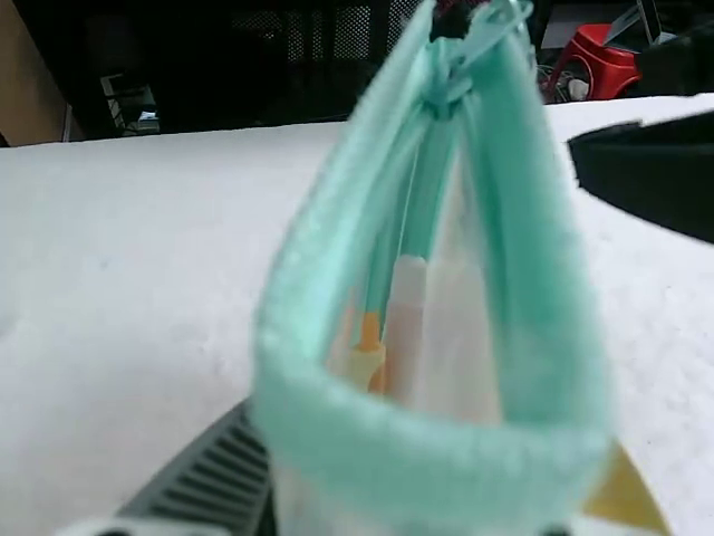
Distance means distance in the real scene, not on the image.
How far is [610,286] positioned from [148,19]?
0.514m

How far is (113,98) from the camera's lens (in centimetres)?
163.9

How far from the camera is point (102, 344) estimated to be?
296mm

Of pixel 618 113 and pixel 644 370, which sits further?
pixel 618 113

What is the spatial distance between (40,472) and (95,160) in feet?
0.886

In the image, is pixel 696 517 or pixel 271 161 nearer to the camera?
pixel 696 517

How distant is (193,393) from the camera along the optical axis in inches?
10.85

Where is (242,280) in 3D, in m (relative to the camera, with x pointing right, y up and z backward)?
(-0.077, -0.007, -0.337)

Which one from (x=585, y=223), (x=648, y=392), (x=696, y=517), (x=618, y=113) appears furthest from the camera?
(x=618, y=113)

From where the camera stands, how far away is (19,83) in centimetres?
106.9

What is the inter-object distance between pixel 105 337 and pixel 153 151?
200 millimetres

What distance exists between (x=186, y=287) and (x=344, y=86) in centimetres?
37.8

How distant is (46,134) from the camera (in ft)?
3.727

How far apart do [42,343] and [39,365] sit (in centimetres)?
1.6

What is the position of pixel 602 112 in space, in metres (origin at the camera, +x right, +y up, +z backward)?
(0.257, 0.165, -0.531)

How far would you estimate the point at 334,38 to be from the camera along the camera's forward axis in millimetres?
573

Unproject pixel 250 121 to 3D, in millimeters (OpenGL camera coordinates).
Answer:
(-133, 184, -626)

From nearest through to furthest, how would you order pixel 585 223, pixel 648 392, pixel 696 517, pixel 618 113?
pixel 696 517, pixel 648 392, pixel 585 223, pixel 618 113

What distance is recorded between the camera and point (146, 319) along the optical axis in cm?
31.0

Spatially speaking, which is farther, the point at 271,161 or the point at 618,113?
the point at 618,113

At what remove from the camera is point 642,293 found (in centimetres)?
34.6

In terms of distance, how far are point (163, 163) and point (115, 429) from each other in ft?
0.793

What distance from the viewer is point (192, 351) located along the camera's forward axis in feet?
0.970
